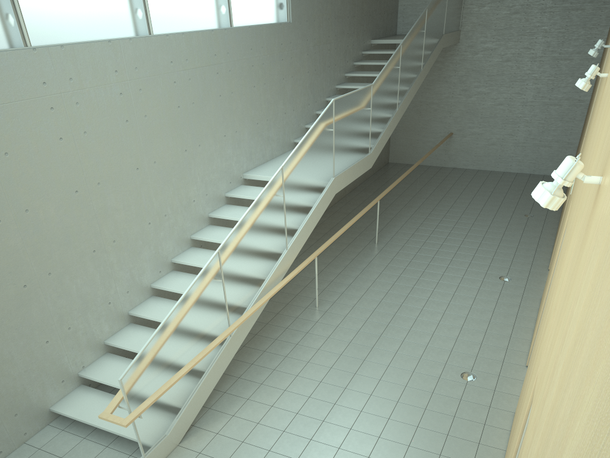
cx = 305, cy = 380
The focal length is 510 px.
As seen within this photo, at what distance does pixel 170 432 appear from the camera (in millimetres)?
5173

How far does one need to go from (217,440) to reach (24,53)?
3.97 metres

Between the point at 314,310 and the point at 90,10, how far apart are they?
4.31m

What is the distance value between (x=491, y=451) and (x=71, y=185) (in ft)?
16.7

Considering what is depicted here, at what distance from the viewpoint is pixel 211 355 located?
5558 mm

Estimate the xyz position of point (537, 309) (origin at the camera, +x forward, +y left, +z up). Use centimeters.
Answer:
(739, -339, 103)

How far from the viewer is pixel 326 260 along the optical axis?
9.06 m

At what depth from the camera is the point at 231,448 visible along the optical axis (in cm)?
528

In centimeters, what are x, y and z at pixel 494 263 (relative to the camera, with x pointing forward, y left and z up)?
(872, -326, 202)

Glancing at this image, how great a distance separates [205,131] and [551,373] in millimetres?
6566

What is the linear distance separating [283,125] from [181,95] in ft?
9.12

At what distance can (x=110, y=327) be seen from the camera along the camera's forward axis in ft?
20.4

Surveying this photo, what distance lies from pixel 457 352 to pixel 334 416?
2042mm

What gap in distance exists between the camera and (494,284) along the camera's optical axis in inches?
318

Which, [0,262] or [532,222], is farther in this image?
[532,222]

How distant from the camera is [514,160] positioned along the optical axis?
1296 cm

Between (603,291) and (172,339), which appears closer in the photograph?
(603,291)

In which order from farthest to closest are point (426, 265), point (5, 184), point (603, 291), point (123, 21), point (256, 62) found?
point (426, 265)
point (256, 62)
point (123, 21)
point (5, 184)
point (603, 291)

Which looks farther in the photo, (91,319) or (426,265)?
(426,265)

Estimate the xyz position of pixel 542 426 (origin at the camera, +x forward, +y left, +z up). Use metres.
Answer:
(1.60, -0.75, -0.14)

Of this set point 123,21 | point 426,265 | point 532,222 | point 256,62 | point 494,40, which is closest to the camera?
point 123,21

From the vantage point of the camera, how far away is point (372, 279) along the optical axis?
27.5ft

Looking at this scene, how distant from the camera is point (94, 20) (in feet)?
16.6
